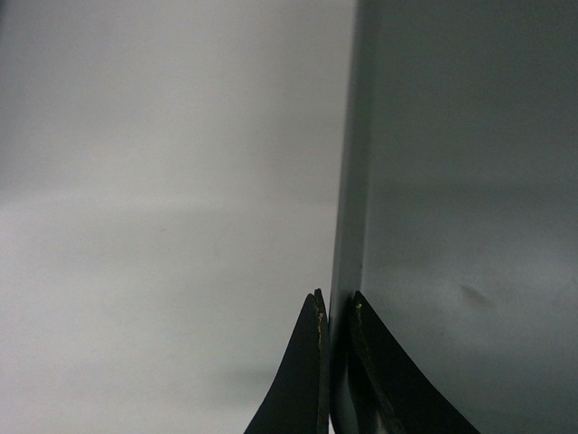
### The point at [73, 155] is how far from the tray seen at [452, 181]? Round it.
8 in

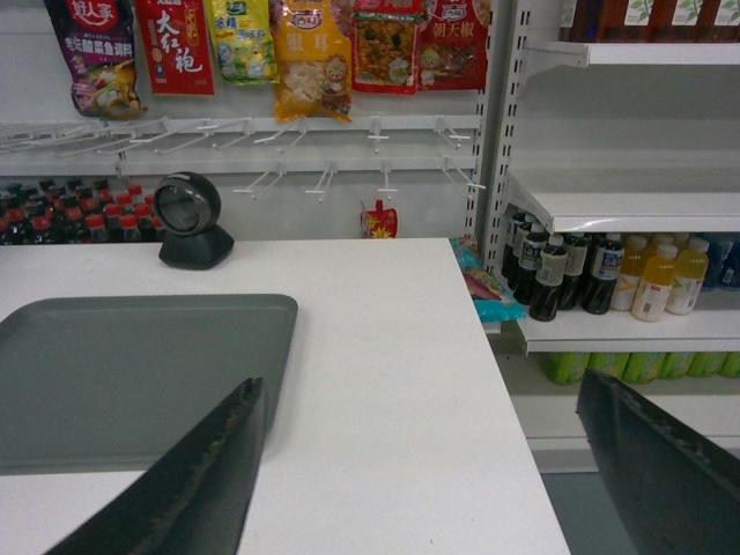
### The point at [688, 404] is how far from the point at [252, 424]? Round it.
55 in

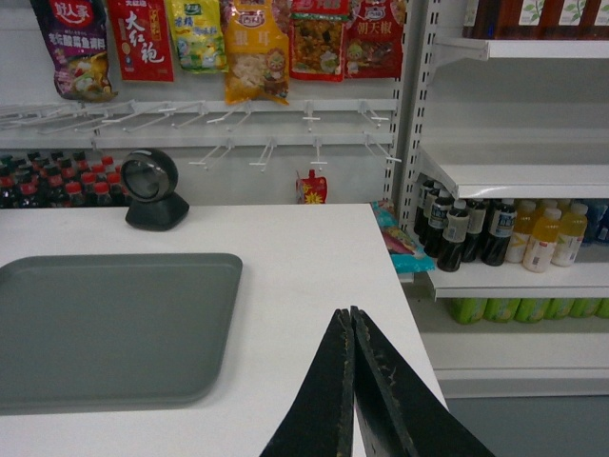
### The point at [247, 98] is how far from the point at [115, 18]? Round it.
14 in

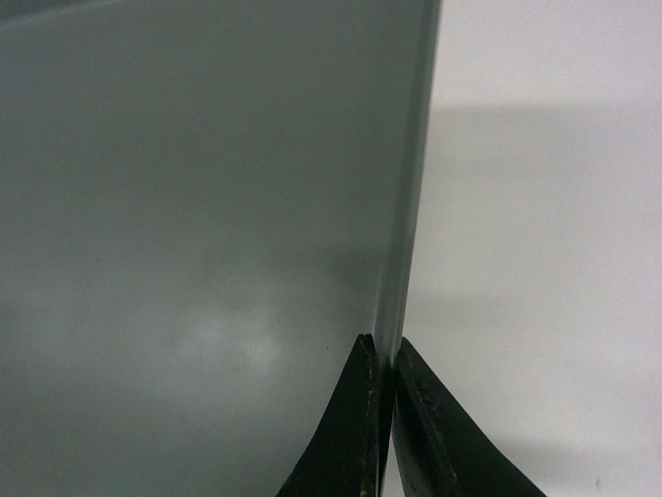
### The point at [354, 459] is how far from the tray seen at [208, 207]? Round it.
4 in

